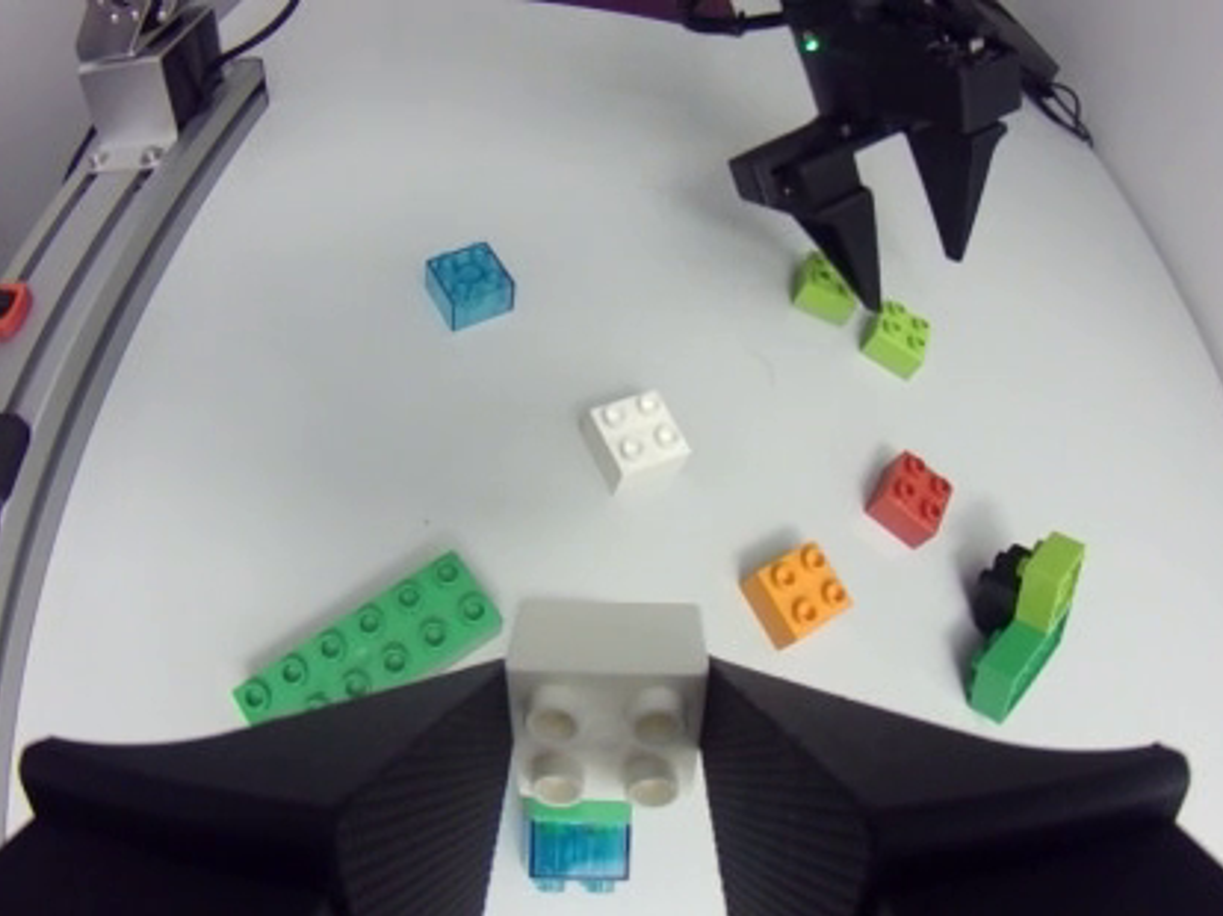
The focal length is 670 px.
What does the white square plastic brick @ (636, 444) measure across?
Roughly 0.034 m.

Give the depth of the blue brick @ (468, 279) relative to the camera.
Roughly 0.283 m.

